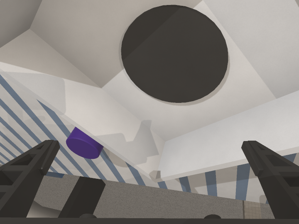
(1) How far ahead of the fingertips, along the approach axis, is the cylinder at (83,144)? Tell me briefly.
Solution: Looks like 9.6 cm.
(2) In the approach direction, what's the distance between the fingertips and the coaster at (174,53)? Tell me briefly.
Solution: Around 7.9 cm forward.
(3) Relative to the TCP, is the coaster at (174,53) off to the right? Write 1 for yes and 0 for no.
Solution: 1
